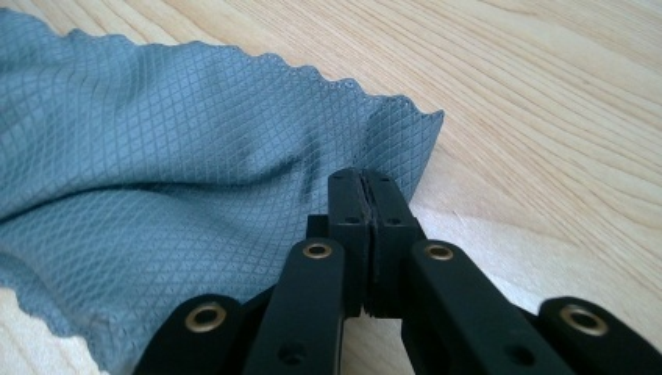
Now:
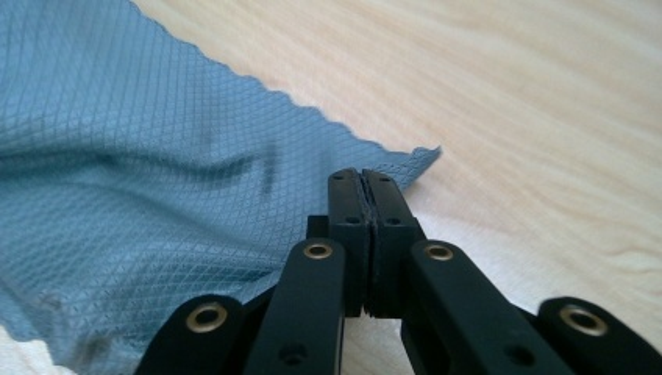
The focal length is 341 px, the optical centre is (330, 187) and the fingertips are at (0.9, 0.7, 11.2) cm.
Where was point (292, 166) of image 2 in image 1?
[333, 159]
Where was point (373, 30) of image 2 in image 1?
[420, 18]
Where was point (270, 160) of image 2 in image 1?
[311, 157]
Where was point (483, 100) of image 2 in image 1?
[540, 98]
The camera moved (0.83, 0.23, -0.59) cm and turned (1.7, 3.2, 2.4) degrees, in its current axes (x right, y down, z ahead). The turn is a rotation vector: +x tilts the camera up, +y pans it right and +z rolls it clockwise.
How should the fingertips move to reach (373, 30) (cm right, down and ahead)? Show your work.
Match in image 1: (420, 18)
Lens distortion: small
Corrected for the turn = (420, 18) rotated by (-1.7, -3.2, -2.4) degrees = (392, 29)
Disparity in x = 392 - 373 = 19 px
Pixels from centre = 392 - 330 = 62 px
Depth = (focal length * move right - pixels from centre * move ahead) / disparity = (341 * 0.83 - 62 * (-0.59)) / 19 = (283.03 - (-36.58)) / 19 = 319.61 / 19 = 16.8 cm
Right of the camera = (x - centre x) * depth / focal length = (373 - 330) * 16.8 / 341 = 2.1 cm
Down from the camera = (y - centre y) * depth / focal length = (30 - 187) * 16.8 / 341 = -7.7 cm
From the fingertips = (right, down, depth) - fingertips = (2.1, -7.7, 16.8) - (0.9, 0.7, 11.2) = (1.2, -8.4, 5.6) cm
If I closed now, would that point be between the fingertips? no
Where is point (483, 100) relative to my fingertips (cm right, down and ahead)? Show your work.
Match in image 1: (540, 98)
Lens distortion: small
Corrected for the turn = (540, 98) rotated by (-1.7, -3.2, -2.4) degrees = (510, 103)
Disparity in x = 510 - 483 = 27 px
Pixels from centre = 510 - 330 = 180 px
Depth = (focal length * move right - pixels from centre * move ahead) / disparity = (341 * 0.83 - 180 * (-0.59)) / 27 = (283.03 - (-106.2)) / 27 = 389.23 / 27 = 14.4 cm
Right of the camera = (x - centre x) * depth / focal length = (483 - 330) * 14.4 / 341 = 6.5 cm
Down from the camera = (y - centre y) * depth / focal length = (100 - 187) * 14.4 / 341 = -3.7 cm
From the fingertips = (right, down, depth) - fingertips = (6.5, -3.7, 14.4) - (0.9, 0.7, 11.2) = (5.6, -4.4, 3.2) cm
If I closed now, would that point be between the fingertips? no
